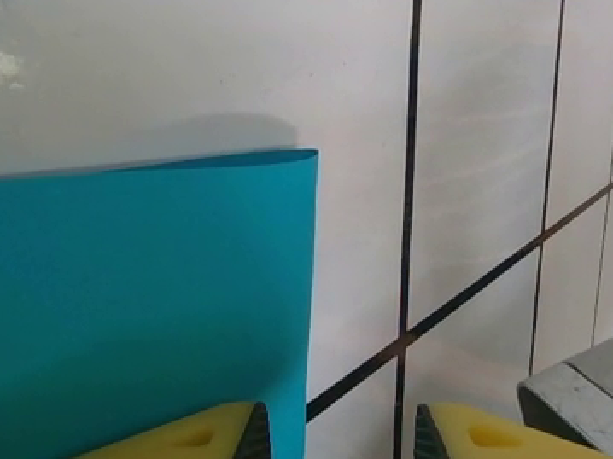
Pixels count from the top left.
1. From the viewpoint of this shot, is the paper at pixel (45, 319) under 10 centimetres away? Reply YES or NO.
YES.
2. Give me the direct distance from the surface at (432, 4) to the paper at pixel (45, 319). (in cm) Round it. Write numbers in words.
Ten centimetres.
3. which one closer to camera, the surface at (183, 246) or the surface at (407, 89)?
The surface at (183, 246).
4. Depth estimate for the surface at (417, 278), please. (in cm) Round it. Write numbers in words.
Fifteen centimetres.
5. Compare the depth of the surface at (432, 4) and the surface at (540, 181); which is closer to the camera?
The surface at (432, 4).
